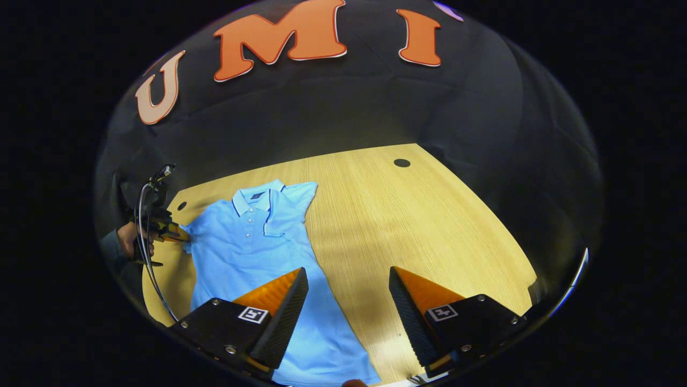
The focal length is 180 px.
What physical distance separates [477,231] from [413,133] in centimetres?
45.6

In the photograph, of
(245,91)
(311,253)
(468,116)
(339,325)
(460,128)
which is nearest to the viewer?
(339,325)

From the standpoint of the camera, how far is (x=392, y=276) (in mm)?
132

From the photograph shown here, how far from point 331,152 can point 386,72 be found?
362mm

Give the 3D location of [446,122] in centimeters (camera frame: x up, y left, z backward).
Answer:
(32.4, -38.4, -50.9)

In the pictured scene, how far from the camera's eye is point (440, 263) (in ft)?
0.793

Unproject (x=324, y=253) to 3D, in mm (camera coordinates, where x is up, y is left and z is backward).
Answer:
(-113, 35, -288)

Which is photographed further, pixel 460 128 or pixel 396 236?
pixel 460 128

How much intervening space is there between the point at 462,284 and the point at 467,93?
0.665 meters

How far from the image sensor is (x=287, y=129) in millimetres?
471

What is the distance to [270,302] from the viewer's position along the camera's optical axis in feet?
0.269

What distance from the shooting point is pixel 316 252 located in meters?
0.291

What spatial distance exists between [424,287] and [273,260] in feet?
0.876

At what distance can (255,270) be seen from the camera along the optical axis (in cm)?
26.1

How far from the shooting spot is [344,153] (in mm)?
581

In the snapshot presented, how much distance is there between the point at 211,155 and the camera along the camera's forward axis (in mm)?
458

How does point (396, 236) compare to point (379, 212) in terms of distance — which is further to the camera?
point (379, 212)

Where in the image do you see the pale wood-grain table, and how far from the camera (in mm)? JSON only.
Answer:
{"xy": [429, 215], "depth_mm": 330}
